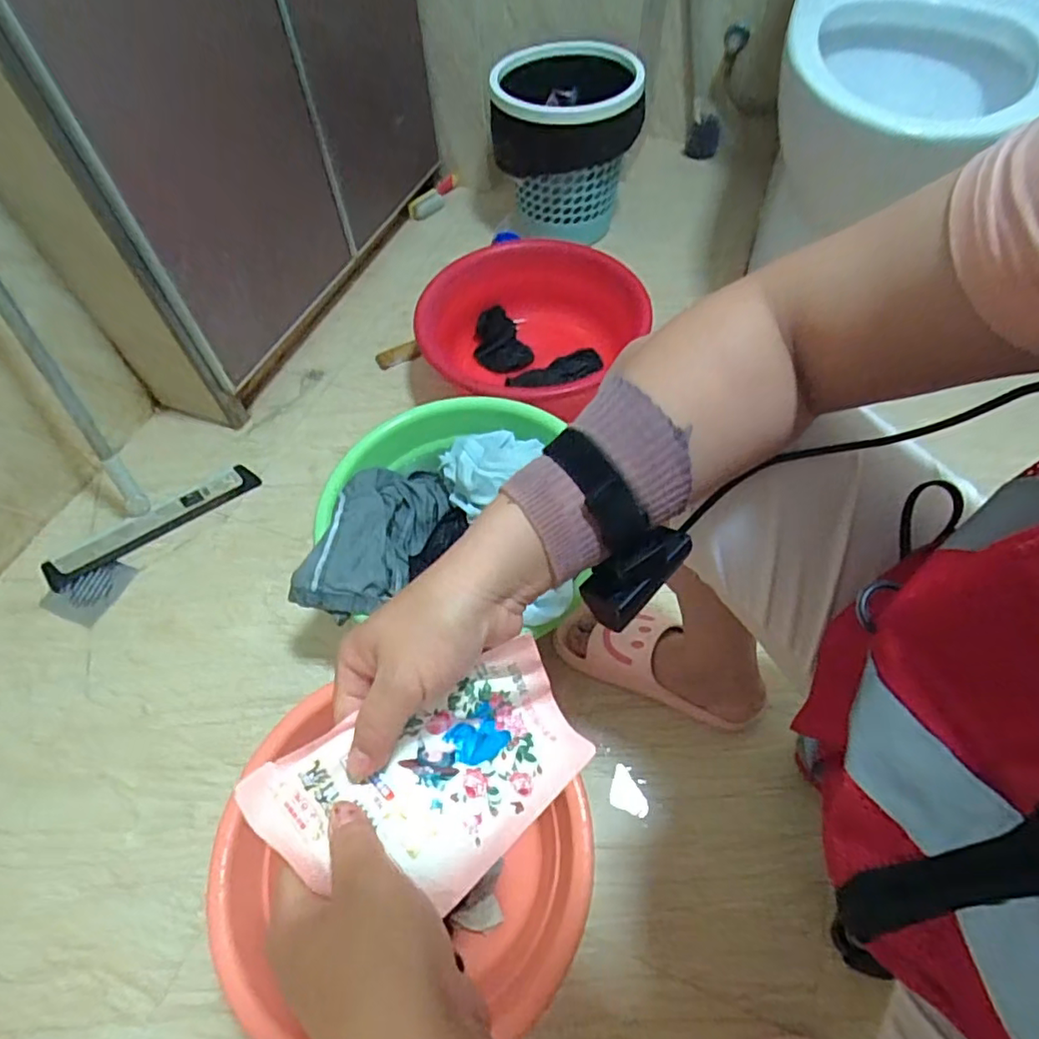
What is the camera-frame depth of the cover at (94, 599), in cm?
85.2
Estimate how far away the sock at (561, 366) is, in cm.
103.1
